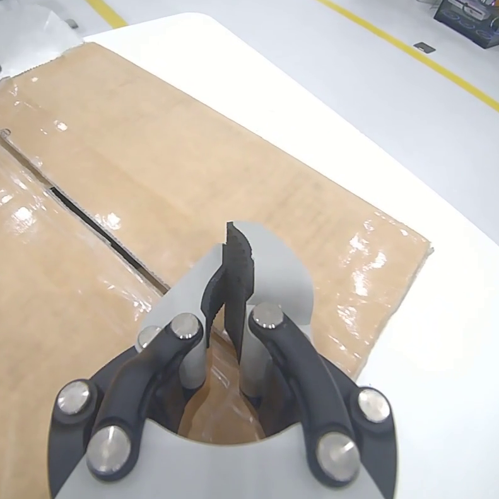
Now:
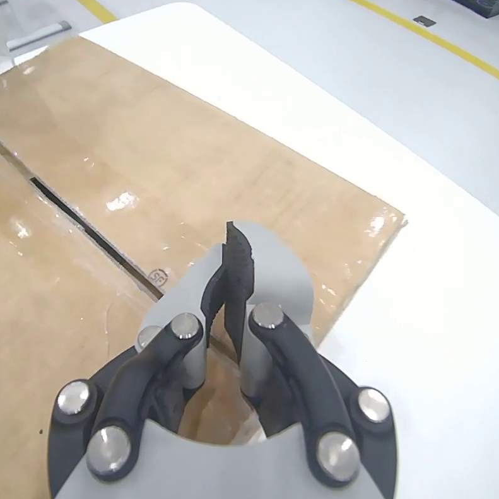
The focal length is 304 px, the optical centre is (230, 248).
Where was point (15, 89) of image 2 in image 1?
[28, 93]
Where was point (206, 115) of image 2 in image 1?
[230, 135]
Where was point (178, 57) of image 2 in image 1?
[190, 67]
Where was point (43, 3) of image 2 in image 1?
[51, 0]
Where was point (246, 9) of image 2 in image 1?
[252, 22]
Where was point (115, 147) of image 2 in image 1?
[137, 162]
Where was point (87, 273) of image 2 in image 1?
[107, 294]
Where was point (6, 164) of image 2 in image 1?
[22, 172]
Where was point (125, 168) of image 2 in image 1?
[148, 185]
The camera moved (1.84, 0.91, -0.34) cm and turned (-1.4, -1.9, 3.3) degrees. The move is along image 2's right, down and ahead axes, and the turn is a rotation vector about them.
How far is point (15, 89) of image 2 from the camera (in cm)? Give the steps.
Same point in image 1: (28, 93)
Lens distortion: too large to triangulate
Depth by eye ≈ 22.3 cm
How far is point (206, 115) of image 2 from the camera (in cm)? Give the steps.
Same point in image 1: (230, 135)
Lens distortion: small
Without the rotation = (230, 135) rotated by (1.4, 1.9, -3.3) degrees = (233, 126)
Shift in x = 233 − 206 = 27 px
Pixels from centre = 233 − 230 = 3 px
Depth = (focal length × move right − pixels from centre × move ahead) / shift = (304 × 1.84 − 3 × (-0.34)) / 27 = (559.36 − (-1.02)) / 27 = 560.38 / 27 = 20.8 cm
